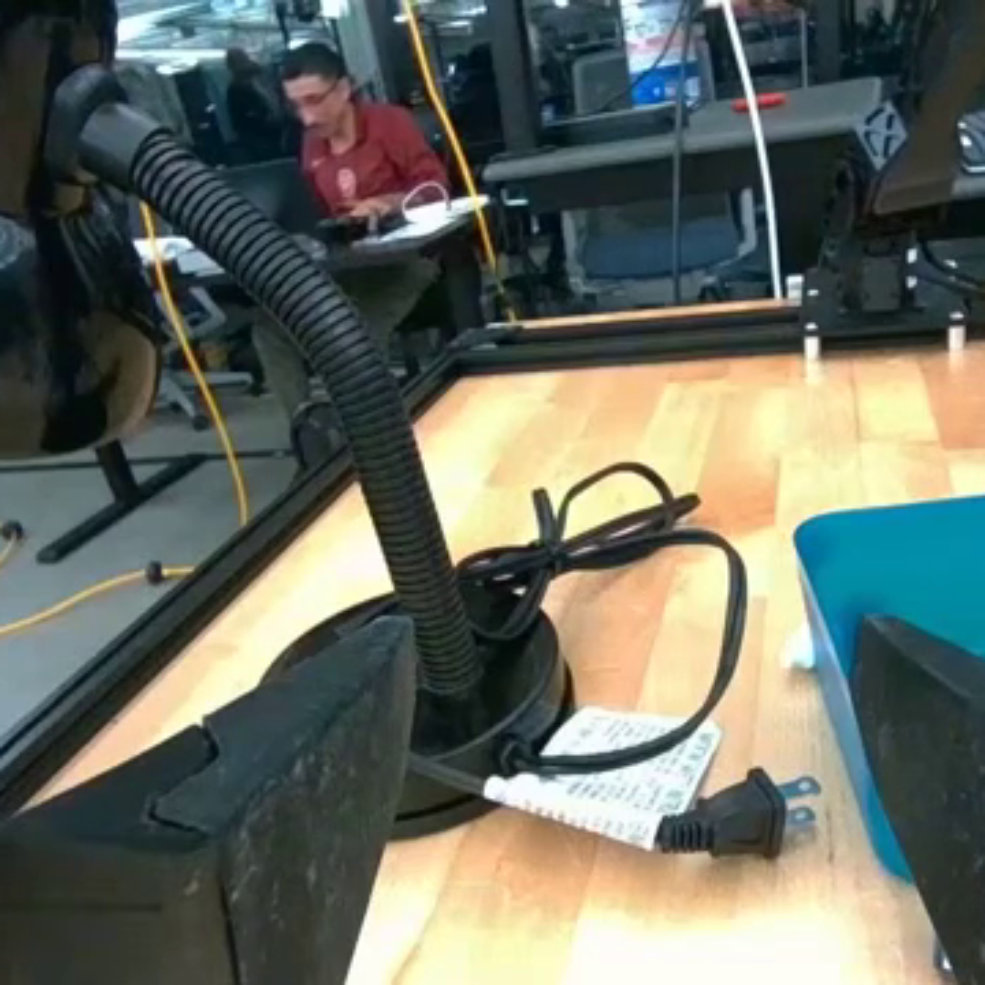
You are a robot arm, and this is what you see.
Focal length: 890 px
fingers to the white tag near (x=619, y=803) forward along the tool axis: 13 cm.
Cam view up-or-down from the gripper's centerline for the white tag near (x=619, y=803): Down.
